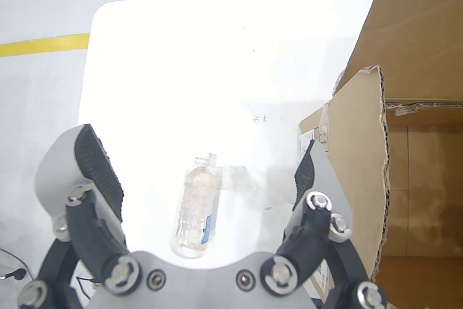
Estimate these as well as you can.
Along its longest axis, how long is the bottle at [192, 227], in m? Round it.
Approximately 0.21 m
